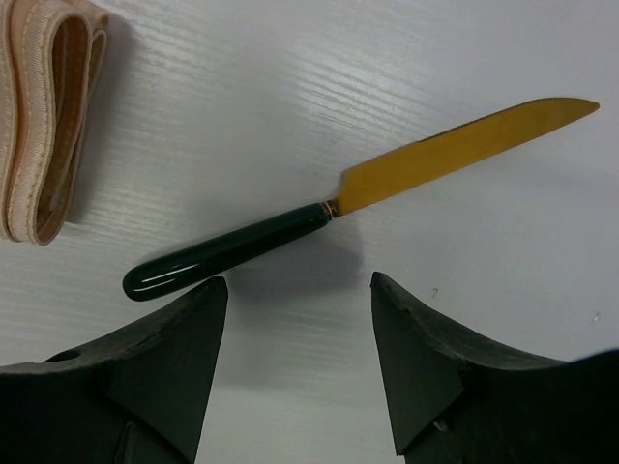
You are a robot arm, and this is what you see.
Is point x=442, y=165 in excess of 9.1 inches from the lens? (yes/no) No.
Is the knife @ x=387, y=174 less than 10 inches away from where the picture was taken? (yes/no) Yes.
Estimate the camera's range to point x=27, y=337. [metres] That's 0.152 metres.
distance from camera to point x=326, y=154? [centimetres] Estimated at 14.6 centimetres.
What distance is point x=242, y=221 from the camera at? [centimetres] Roughly 15.0 centimetres from the viewpoint.
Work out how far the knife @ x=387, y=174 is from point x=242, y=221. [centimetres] My estimate is 6.0 centimetres.
